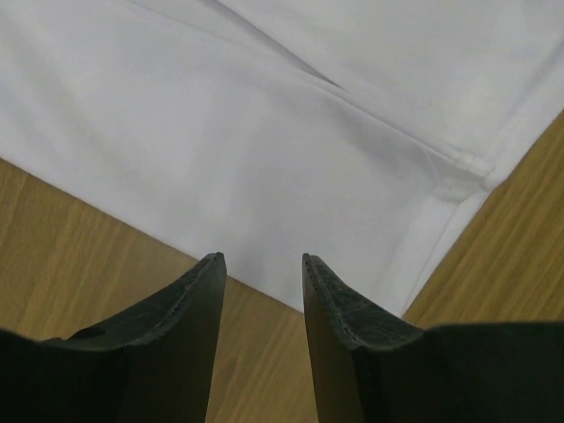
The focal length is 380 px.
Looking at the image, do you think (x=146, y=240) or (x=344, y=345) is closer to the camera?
(x=344, y=345)

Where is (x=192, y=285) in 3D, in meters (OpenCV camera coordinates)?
(-0.026, 0.021, 0.106)

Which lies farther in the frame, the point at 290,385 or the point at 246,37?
the point at 290,385

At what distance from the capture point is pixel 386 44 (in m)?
0.194

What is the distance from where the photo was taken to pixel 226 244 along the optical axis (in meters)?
0.211

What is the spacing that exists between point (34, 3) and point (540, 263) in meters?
0.304

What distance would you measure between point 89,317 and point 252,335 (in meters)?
0.097

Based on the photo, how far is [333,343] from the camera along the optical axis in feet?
0.229

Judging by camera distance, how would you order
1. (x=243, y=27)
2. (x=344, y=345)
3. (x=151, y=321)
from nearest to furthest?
(x=344, y=345), (x=151, y=321), (x=243, y=27)

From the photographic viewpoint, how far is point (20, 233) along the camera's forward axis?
0.209 meters

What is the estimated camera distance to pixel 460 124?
7.88 inches

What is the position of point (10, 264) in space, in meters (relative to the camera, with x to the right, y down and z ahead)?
(-0.157, 0.031, 0.212)

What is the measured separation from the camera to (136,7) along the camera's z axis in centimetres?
19.0

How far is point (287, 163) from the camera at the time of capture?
0.668 feet

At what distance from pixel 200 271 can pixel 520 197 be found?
181 millimetres

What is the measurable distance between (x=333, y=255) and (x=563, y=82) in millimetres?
150

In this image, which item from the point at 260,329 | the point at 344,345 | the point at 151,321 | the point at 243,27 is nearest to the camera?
the point at 344,345

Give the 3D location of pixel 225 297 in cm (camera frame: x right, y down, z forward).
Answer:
(-3.2, 5.0, 21.5)

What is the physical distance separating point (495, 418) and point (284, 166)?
0.180 m

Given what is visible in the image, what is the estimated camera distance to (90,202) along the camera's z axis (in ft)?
0.678

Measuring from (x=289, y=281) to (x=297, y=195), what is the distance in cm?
4.9

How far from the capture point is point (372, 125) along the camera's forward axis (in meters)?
0.200

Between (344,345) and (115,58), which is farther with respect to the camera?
(115,58)
